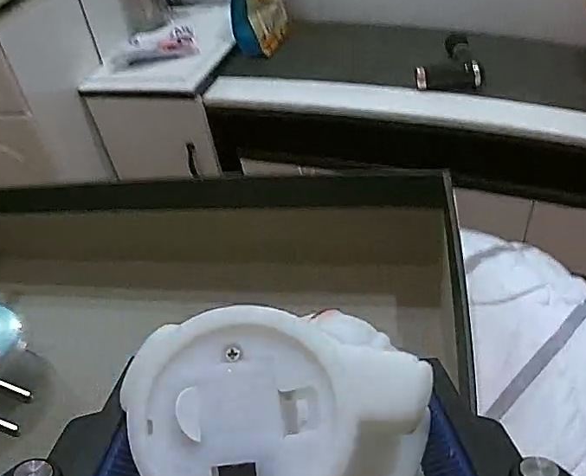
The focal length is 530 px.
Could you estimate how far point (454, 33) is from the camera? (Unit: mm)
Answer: 1058mm
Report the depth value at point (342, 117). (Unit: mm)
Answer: 921mm
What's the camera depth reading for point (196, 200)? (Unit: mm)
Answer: 241mm
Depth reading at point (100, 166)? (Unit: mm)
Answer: 1194mm
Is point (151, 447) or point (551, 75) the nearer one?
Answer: point (151, 447)
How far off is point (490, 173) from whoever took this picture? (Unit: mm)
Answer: 907mm
